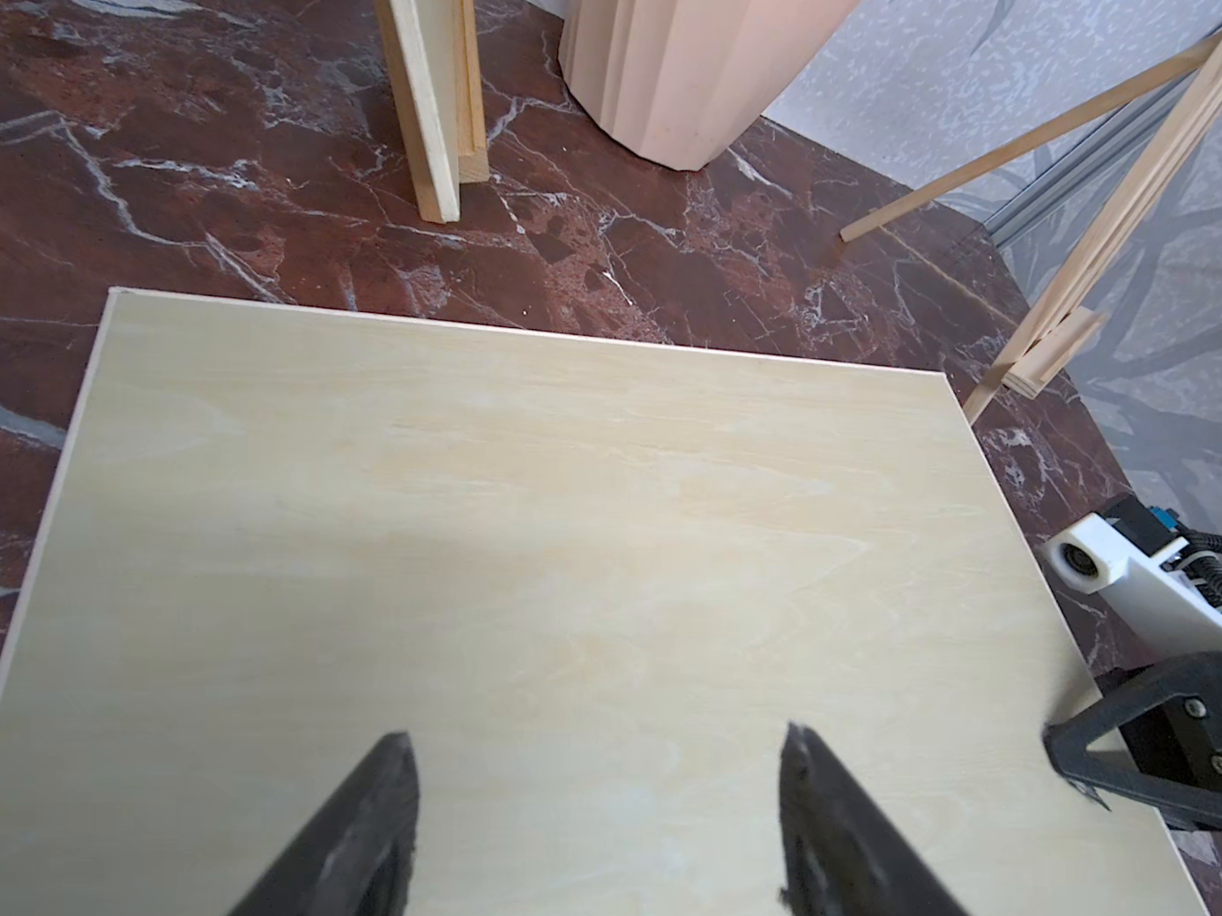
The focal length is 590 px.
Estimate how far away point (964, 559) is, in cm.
35.0
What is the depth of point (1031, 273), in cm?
79.6
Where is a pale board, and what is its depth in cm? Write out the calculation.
Position in the image: (573, 554)
Opposite edges: (14, 624), (1063, 624)
Size in the image = 1063 - 14 = 1049 px
Real size ~ 47.6 cm
Distance = focal length * real size / size in the image = 590 * 47.6 / 1049 = 26.8 cm
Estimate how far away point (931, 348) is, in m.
0.547
